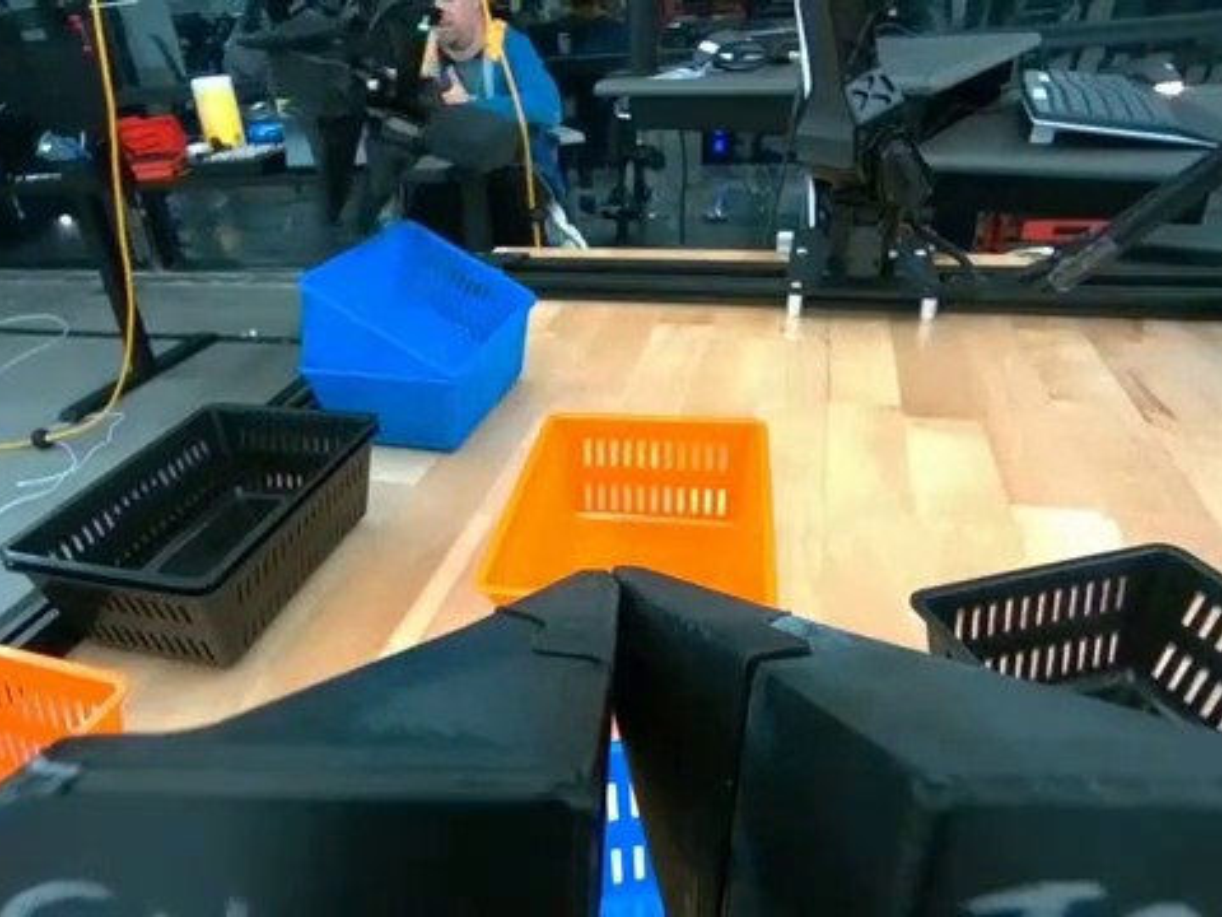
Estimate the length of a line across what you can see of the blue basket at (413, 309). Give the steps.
True size ≈ 15.8 cm
Edges: (303, 279), (504, 394)
Size in pixels = sqrt((504 - 303)^2 + (394 - 279)^2) = 232 px
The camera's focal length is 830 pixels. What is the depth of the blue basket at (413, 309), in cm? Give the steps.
Distance = focal length * true size / size in pixels = 830 * 15.8 / 232 = 56.5 cm
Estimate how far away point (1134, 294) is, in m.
0.654
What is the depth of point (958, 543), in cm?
42.2
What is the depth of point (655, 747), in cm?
8.1
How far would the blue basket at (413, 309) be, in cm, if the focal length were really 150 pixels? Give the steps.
Distance = focal length * true size / size in pixels = 150 * 15.8 / 232 = 10.2 cm
